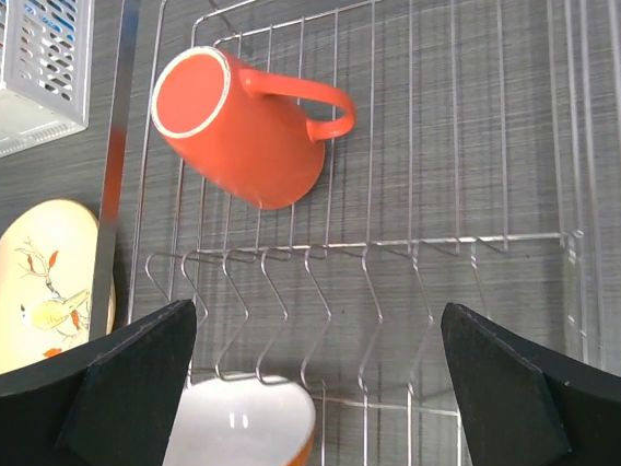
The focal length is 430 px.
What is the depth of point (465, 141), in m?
0.308
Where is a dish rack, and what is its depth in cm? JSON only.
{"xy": [493, 185], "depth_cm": 29.6}
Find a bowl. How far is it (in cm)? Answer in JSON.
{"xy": [241, 440], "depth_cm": 27.5}
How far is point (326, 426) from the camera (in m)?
0.317
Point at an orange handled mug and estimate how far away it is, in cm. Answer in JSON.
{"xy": [229, 115], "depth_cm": 23.4}
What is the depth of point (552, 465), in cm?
7.7
